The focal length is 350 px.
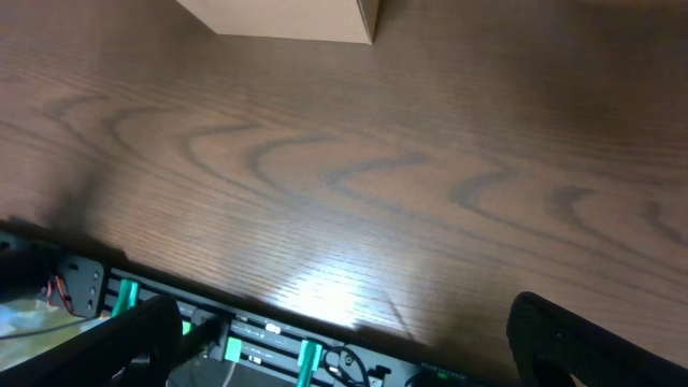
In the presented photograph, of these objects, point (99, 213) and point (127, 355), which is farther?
point (99, 213)

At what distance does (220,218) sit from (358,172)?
0.568ft

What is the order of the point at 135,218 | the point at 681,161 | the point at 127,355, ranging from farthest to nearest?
the point at 135,218 > the point at 681,161 > the point at 127,355

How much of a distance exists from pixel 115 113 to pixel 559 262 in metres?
0.544

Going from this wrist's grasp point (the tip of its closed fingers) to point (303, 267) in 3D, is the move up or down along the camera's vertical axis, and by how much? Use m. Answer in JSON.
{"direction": "down", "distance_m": 0.049}

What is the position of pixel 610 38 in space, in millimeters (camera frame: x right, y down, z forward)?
(259, -148, 332)

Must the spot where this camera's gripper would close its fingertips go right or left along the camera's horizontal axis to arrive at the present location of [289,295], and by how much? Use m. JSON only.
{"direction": "left", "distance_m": 0.058}

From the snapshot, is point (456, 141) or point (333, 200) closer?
point (456, 141)

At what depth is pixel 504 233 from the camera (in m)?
0.349

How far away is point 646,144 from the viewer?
0.324 metres

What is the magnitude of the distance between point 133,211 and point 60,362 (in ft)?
1.420

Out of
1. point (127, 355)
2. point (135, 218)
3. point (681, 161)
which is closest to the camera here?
point (127, 355)

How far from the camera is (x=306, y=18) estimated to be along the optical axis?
34.3 cm

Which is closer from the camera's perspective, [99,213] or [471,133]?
[471,133]

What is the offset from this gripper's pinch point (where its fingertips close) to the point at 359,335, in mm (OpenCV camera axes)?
(21, 121, 282)

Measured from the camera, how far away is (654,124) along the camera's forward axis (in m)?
0.323

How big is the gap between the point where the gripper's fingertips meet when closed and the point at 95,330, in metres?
0.056

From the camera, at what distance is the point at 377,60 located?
0.378m

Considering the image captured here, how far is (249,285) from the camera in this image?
40.4cm

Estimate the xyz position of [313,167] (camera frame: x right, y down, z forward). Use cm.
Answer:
(-3.1, -2.8, 39.0)

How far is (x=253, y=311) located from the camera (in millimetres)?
403

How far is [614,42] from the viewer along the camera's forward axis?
331 mm

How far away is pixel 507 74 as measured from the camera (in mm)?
351

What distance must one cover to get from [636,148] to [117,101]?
1.920 feet

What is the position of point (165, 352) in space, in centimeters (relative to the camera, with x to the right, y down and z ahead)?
(-4.6, 4.2, 9.1)

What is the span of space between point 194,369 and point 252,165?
0.248 metres

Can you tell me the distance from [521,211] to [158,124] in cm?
43.0
